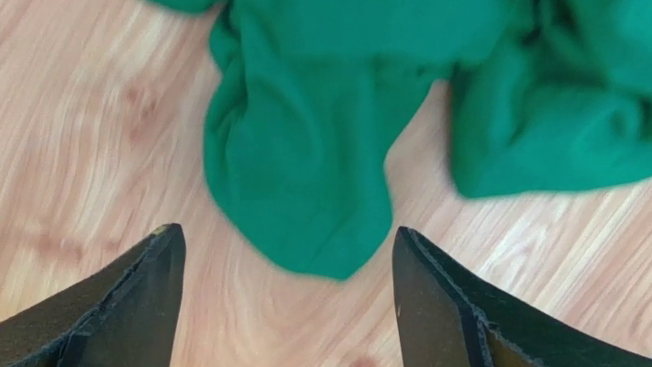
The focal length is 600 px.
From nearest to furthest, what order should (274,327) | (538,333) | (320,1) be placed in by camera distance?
1. (538,333)
2. (320,1)
3. (274,327)

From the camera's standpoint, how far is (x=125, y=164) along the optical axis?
28.8cm

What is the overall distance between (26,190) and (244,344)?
137 millimetres

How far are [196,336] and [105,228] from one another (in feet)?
0.239

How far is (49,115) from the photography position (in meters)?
0.284

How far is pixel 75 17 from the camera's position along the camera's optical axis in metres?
0.272

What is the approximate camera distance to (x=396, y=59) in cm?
26.1

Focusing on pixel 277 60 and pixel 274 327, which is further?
pixel 274 327

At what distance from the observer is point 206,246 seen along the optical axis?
0.296 m

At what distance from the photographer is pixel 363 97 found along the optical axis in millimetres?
266

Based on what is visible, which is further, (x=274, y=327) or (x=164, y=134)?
(x=274, y=327)

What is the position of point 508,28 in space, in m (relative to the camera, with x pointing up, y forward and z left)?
(0.063, 0.247, -0.074)

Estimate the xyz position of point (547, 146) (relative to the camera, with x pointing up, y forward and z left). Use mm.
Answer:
(15, 235, -85)

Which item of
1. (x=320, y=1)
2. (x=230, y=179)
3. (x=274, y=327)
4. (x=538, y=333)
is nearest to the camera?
(x=538, y=333)

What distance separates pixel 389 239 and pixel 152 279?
0.611ft

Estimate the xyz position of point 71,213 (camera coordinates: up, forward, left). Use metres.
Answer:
(-0.015, 0.296, 0.130)

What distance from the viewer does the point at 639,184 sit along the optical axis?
27.5cm

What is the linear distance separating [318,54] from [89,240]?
0.497ft

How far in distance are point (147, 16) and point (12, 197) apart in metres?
0.119

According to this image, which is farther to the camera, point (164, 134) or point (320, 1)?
point (164, 134)

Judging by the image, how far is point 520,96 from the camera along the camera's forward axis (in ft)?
0.794

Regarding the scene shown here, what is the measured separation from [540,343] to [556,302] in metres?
0.226

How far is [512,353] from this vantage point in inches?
3.06
